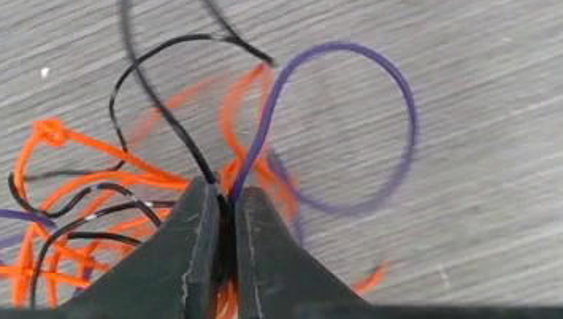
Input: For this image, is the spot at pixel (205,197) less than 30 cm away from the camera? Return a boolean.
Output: True
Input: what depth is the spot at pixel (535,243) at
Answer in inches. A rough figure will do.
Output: Around 9 in.
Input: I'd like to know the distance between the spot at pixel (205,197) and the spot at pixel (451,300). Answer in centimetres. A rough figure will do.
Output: I'd say 12 cm.
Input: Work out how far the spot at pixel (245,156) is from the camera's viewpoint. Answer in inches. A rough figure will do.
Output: Estimated at 9 in.
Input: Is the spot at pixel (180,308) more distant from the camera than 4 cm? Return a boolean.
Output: True
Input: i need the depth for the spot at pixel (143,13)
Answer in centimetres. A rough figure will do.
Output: Somewhere near 25 cm.
